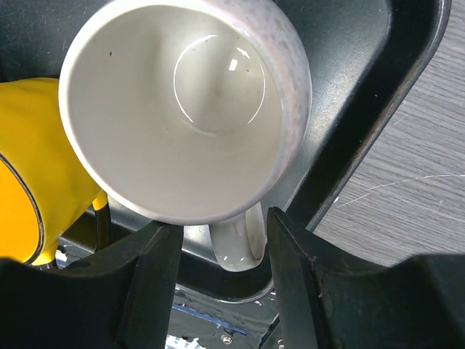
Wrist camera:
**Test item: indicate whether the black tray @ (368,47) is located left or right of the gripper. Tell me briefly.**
From what I can see, right.

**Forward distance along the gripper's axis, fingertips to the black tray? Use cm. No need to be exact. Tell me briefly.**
6 cm more.

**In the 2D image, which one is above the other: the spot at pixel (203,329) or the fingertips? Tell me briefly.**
In the 2D image, the fingertips are above the spot at pixel (203,329).

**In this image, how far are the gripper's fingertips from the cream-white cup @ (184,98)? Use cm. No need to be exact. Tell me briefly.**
The fingertips are 7 cm from the cream-white cup.

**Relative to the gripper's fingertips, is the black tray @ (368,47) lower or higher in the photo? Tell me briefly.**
In the photo, the black tray @ (368,47) appears higher than the gripper's fingertips.

